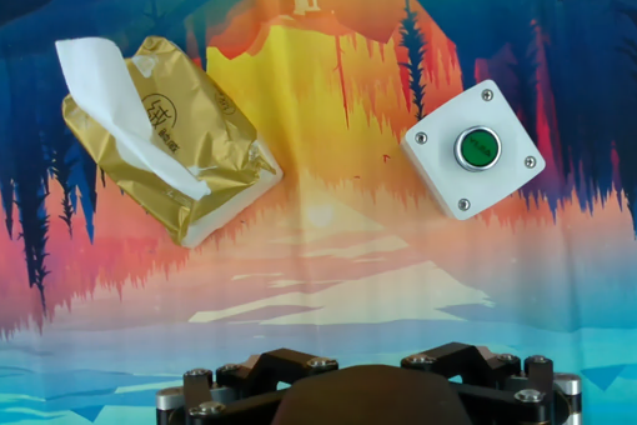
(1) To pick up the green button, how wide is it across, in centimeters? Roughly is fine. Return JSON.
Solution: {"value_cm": 3}
